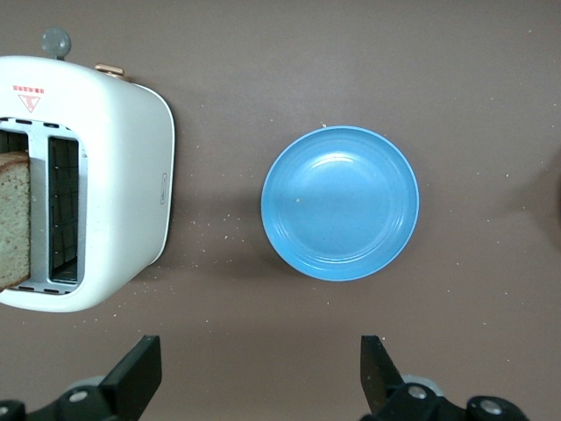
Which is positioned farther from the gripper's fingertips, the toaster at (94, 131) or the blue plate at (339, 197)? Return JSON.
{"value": "blue plate"}
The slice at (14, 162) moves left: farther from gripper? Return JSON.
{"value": true}
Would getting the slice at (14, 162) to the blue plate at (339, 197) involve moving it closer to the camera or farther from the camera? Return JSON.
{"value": "farther"}
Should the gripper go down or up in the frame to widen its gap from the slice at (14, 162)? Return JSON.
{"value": "down"}
